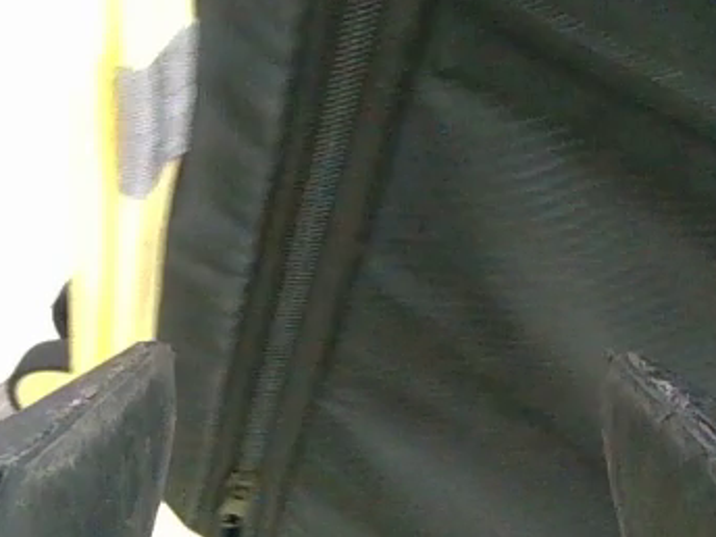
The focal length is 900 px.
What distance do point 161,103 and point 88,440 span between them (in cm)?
10.1

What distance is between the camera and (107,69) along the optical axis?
177mm

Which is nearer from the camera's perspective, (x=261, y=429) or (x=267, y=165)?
(x=267, y=165)

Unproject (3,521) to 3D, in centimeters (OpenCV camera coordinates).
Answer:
(-3.3, 2.4, 8.6)

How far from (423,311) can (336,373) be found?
34 millimetres

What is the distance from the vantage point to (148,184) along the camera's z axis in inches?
7.95

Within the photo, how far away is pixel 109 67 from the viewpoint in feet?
0.578

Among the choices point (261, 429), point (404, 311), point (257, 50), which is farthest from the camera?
point (261, 429)

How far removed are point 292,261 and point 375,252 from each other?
22 millimetres

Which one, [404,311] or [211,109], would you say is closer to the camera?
[211,109]

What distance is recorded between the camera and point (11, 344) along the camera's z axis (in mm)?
405

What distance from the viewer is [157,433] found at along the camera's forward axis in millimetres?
138

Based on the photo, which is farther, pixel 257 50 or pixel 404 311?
pixel 404 311

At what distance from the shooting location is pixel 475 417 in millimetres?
252

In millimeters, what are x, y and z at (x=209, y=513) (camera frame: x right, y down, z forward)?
(-47, 77, 287)

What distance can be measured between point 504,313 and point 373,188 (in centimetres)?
4.8

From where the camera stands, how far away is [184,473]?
28.2cm

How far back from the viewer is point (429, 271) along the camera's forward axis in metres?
0.226

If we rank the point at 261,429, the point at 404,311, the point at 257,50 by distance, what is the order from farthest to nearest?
the point at 261,429 > the point at 404,311 > the point at 257,50

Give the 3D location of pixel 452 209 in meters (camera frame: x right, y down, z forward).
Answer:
(0.023, -0.014, 0.215)

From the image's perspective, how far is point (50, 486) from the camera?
0.316 ft

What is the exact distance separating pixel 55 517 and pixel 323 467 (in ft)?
0.590

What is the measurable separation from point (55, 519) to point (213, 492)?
18.7 centimetres
